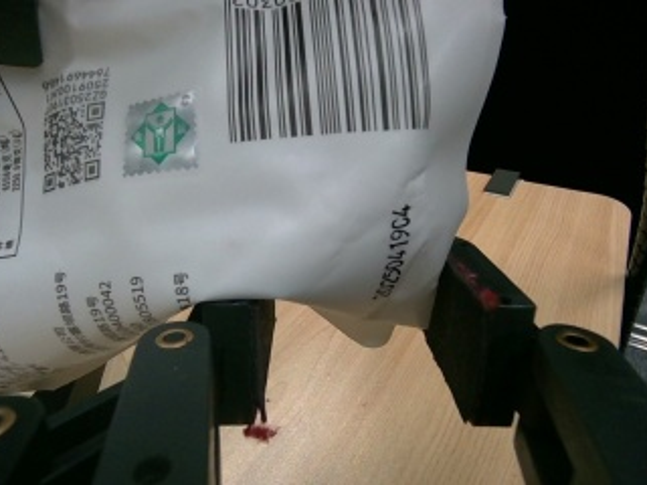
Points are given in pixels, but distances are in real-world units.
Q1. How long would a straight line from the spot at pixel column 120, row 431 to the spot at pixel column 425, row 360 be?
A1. Close to 0.192 meters.

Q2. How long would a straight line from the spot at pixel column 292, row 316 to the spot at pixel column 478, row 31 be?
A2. Close to 0.200 meters.

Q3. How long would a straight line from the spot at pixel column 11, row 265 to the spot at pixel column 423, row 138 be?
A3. Close to 0.086 meters.

